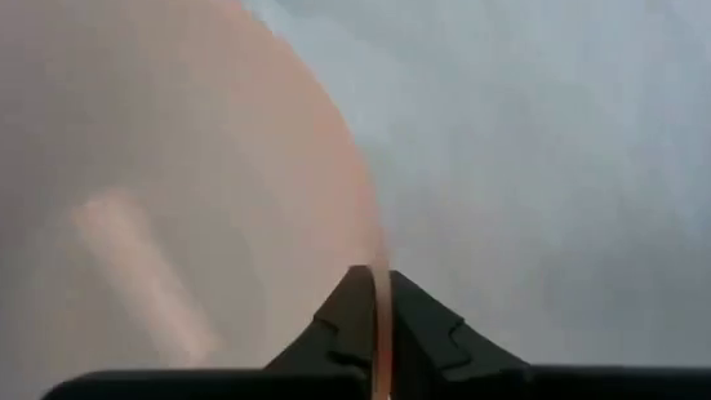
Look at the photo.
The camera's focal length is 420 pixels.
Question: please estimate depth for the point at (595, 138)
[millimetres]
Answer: 149

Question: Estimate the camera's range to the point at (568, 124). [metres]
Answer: 0.155

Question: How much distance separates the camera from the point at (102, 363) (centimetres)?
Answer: 13.6

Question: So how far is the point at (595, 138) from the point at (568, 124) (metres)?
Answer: 0.011

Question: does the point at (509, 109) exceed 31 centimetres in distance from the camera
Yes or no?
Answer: no

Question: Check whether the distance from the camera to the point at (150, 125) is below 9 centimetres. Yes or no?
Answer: no

